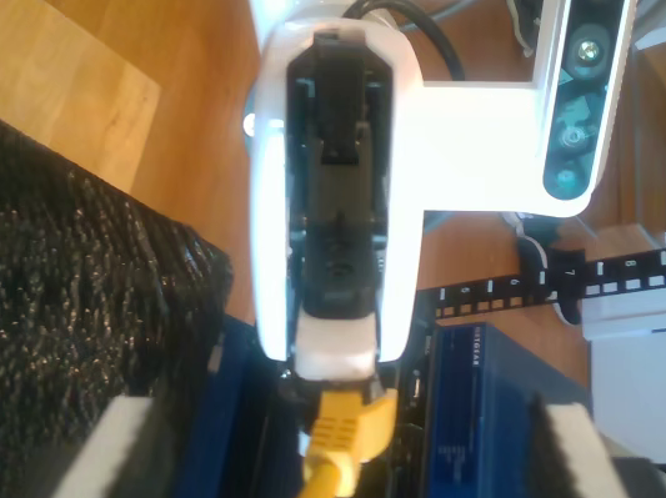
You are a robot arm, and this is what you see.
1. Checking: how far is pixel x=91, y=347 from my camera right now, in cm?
56.7 cm
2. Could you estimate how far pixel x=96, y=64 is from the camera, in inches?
28.6 in
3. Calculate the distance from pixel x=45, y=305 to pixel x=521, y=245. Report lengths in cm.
275.5 cm
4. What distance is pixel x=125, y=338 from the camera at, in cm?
59.0 cm
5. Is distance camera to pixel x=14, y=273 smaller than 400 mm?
nope
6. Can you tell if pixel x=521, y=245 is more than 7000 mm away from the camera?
nope
